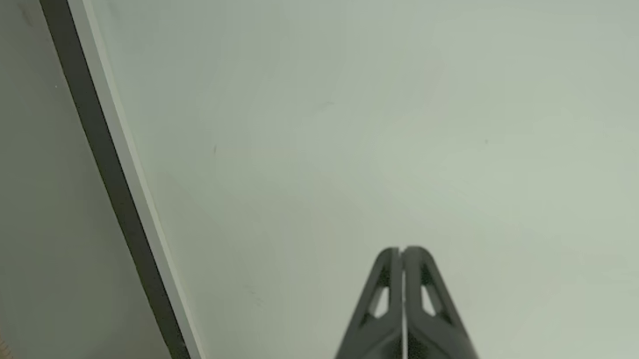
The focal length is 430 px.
Q1. is pixel (104, 358) nearer to camera compared to pixel (577, 104)
Return a boolean.
A1. False

Q2. the depth at pixel (620, 338)?
A2. 28.3 in from the camera.

Q3. Need the closer of pixel (118, 260) and pixel (283, 5) to the camera.
A3. That's pixel (283, 5).

Q4. Is pixel (279, 281) nearer than 60 in to the camera or not? Return a boolean.
A4. True

